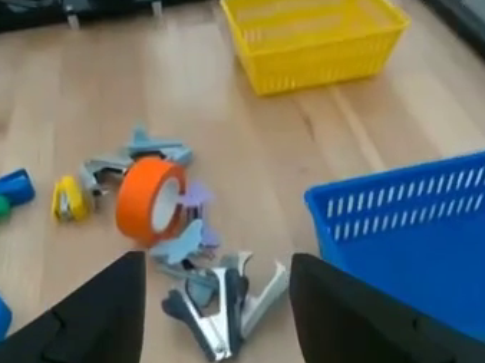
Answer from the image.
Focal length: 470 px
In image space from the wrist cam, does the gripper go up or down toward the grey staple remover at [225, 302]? down
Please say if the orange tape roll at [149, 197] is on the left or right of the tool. left
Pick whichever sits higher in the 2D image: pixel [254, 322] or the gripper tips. the gripper tips
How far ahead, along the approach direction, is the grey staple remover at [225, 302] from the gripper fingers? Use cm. 14.9 cm
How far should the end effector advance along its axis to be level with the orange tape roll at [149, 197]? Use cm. 19.8 cm
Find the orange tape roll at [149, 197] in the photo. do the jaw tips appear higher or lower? lower
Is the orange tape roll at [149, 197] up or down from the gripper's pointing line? down
